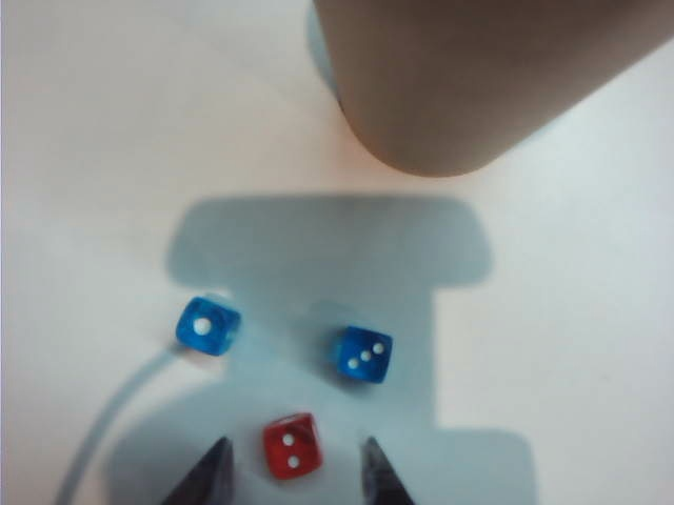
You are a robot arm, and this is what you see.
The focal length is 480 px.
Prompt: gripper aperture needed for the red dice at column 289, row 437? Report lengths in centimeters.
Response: 1.3 centimeters.

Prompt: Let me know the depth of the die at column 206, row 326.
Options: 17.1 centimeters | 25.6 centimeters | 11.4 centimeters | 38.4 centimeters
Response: 11.4 centimeters

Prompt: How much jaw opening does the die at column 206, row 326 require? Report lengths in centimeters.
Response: 1.3 centimeters.

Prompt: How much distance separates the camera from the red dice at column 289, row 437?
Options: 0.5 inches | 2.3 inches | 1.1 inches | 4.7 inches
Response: 4.7 inches

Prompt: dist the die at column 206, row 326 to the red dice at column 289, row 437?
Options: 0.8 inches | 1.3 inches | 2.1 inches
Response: 1.3 inches

